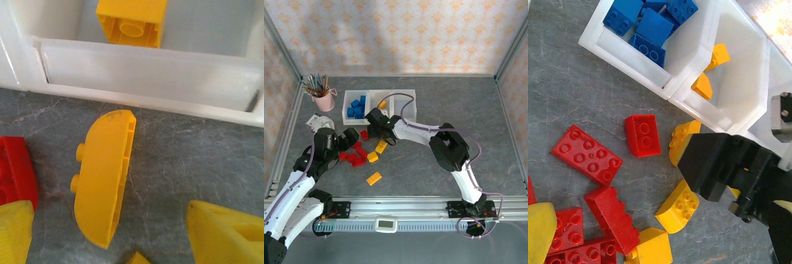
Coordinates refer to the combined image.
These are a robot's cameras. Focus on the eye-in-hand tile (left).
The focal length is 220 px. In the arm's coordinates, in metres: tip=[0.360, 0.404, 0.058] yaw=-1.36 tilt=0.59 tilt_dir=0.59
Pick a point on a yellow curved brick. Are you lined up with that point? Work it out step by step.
Yellow curved brick: at (102, 176)
Spot straight below the gripper: (112, 208)
Error right in the image: about -0.004 m
Error up in the image: about 0.014 m
Image right, in the arm's axes = (cos(yaw), sin(yaw)) = (cos(-1.36), sin(-1.36)) = (0.209, -0.978)
Image up, in the arm's axes = (-sin(yaw), cos(yaw)) = (0.978, 0.209)
Move = error right * image right + error up * image up = -0.004 * (0.209, -0.978) + 0.014 * (0.978, 0.209) = (0.013, 0.007) m
Goal = tip + move = (0.360, 0.404) + (0.013, 0.007) = (0.373, 0.411) m
Length of the move = sqrt(0.013^2 + 0.007^2) = 0.015 m
Lined up (within 0.02 m)? 0.015 < 0.02, so yes
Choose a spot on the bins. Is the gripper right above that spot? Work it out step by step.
Bins: at (151, 60)
Spot straight below the gripper: (112, 208)
Error right in the image: about 0.019 m
Error up in the image: about 0.061 m
Image right, in the arm's axes = (cos(yaw), sin(yaw)) = (cos(-1.36), sin(-1.36)) = (0.209, -0.978)
Image up, in the arm's axes = (-sin(yaw), cos(yaw)) = (0.978, 0.209)
Move = error right * image right + error up * image up = 0.019 * (0.209, -0.978) + 0.061 * (0.978, 0.209) = (0.064, -0.006) m
Goal = tip + move = (0.360, 0.404) + (0.064, -0.006) = (0.424, 0.398) m
Length of the move = sqrt(0.064^2 + (-0.006)^2) = 0.064 m
Lined up (within 0.02 m)? 0.064 >= 0.02, so no
